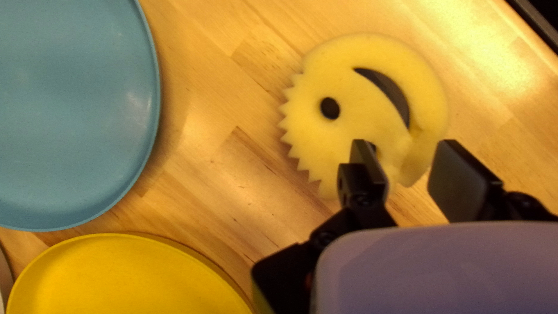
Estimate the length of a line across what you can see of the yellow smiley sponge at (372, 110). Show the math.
Actual size ≈ 10.7 cm
Edge pixels: (280, 126), (446, 99)
Apparent size = sqrt((446 - 280)^2 + (126 - 99)^2) = 168 px
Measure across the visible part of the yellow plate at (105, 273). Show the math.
Actual size ≈ 17.8 cm
Edge pixels: (21, 273), (224, 273)
Apparent size = 224 - 21 = 203 px
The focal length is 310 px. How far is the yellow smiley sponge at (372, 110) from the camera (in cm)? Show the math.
Depth = focal length * actual size / apparent size = 310 * 10.7 / 168 = 19.7 cm
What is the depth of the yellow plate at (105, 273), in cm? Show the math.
Depth = focal length * actual size / apparent size = 310 * 17.8 / 203 = 27.2 cm
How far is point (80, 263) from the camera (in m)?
0.29
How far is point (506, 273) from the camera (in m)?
0.07
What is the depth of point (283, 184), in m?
0.25
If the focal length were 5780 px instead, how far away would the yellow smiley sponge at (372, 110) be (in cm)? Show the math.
Depth = focal length * actual size / apparent size = 5780 * 10.7 / 168 = 368.1 cm
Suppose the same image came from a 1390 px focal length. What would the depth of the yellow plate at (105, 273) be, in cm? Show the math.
Depth = focal length * actual size / apparent size = 1390 * 17.8 / 203 = 121.9 cm
